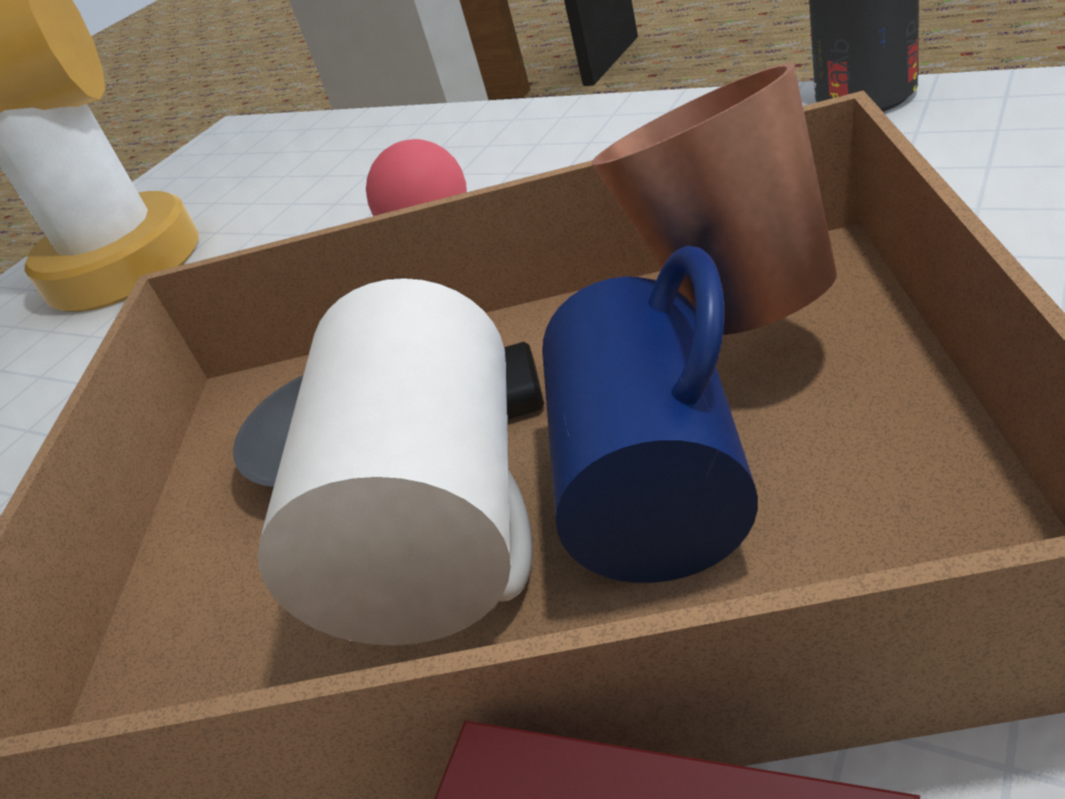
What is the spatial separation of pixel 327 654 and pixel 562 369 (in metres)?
0.147

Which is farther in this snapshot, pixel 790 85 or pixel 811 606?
pixel 790 85

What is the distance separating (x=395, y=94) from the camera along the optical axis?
1.697m

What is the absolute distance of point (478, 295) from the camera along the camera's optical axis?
20.46 inches

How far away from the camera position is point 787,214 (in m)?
0.362

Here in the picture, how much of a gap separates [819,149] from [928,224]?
101 millimetres

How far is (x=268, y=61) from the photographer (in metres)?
3.640

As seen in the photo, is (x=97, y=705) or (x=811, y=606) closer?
(x=811, y=606)

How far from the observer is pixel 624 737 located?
0.904 feet

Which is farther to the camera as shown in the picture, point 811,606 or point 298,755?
point 298,755

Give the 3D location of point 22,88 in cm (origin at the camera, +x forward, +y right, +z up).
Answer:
(58.9, -32.9, 20.1)

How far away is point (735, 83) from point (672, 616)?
262 millimetres

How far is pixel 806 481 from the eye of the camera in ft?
1.208

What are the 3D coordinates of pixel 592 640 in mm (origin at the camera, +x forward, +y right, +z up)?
(248, 16, -66)

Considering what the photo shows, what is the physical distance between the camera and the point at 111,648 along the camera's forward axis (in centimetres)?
39.5

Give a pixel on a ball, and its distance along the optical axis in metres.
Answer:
(412,176), 0.574 metres

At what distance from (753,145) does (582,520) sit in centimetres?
15.6

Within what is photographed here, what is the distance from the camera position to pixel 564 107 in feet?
2.435
